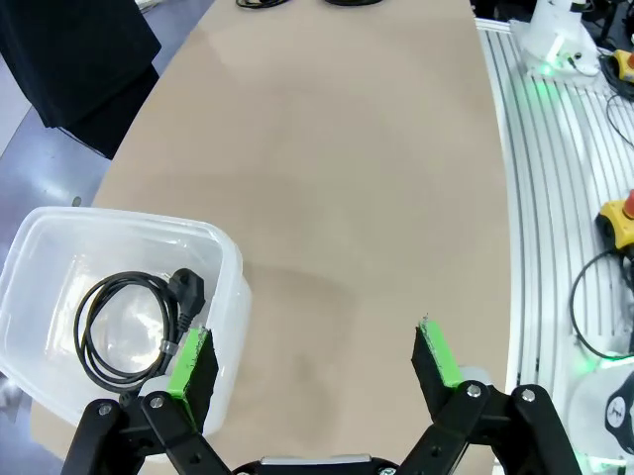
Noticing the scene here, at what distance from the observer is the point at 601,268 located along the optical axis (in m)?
0.468

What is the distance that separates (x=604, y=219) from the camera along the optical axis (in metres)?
0.471

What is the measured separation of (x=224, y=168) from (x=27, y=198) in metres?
2.327

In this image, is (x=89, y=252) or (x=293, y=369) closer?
(x=293, y=369)

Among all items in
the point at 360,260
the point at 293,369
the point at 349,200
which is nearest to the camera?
the point at 293,369

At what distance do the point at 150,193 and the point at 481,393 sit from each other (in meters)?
0.502

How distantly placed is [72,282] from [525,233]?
69.8cm

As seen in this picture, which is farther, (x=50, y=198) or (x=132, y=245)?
(x=50, y=198)

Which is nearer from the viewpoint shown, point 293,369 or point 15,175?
point 293,369

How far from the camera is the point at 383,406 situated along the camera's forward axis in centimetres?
32.4

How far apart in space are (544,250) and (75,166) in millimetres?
2386

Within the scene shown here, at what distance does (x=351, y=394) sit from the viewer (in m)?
0.334

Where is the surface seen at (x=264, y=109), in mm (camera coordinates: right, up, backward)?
(-78, 203, -514)

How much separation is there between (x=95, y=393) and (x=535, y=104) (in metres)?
0.916

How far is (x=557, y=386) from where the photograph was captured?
0.414 metres

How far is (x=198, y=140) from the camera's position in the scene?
51.1 cm

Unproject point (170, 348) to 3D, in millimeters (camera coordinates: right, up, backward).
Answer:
(-151, -110, -343)

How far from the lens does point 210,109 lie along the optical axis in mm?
536

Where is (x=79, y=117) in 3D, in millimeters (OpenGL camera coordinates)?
(-512, 274, -627)

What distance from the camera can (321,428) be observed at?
323 mm

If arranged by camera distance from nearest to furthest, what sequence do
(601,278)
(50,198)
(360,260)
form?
(360,260)
(601,278)
(50,198)

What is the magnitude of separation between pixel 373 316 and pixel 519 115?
1.809 ft

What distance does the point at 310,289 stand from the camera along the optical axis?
1.268ft
